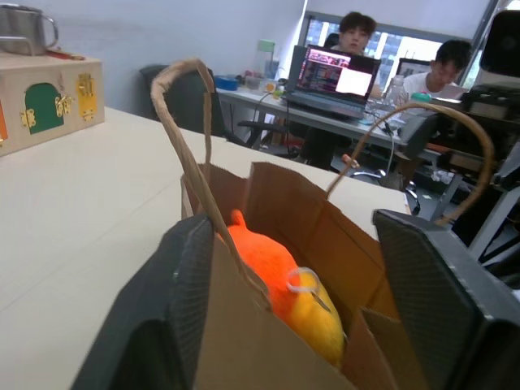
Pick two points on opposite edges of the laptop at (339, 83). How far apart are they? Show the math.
Physical size ~ 30.7 cm
Edge pixels: (290, 72), (370, 90)
Size in the image = sqrt((370 - 290)**2 + (90 - 72)**2) = 82 px
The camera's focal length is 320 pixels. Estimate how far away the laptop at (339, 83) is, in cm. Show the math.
Distance = focal length * physical size / size in the image = 320 * 30.7 / 82 = 119.8 cm
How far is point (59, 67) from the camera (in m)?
0.639
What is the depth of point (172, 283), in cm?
6.4
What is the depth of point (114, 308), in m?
0.063
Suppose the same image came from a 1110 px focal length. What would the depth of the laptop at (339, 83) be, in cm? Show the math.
Distance = focal length * physical size / size in the image = 1110 * 30.7 / 82 = 415.6 cm
